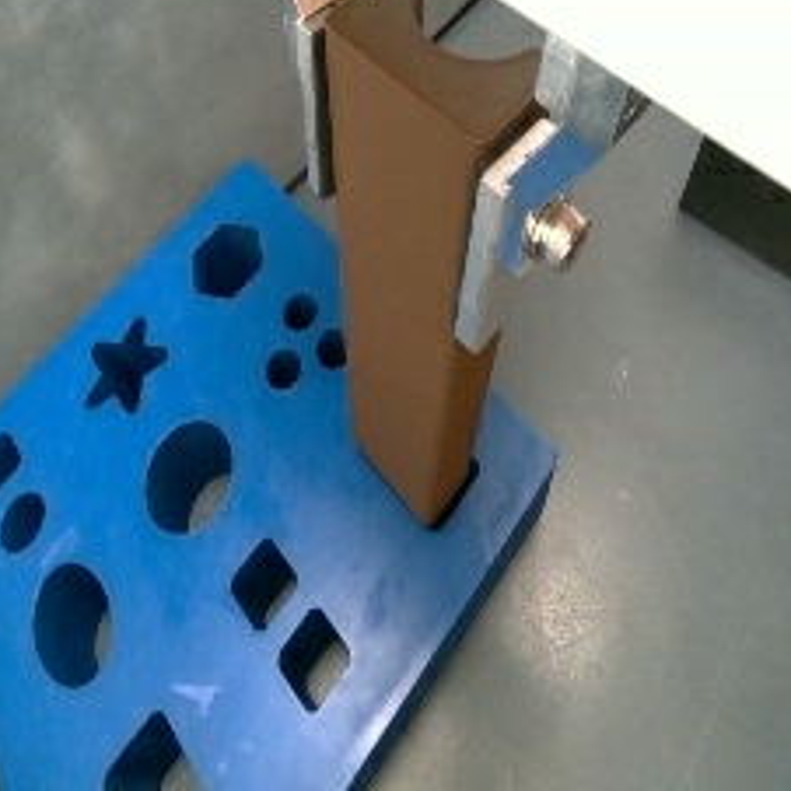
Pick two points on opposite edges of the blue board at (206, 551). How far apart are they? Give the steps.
True size ≈ 23.1 cm
Opposite edges: (26, 380), (394, 729)
Apparent size = √((394 − 26)² + (729 − 380)²) = 507 px
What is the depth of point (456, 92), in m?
0.12
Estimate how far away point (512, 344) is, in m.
0.32
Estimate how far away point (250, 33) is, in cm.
36.9
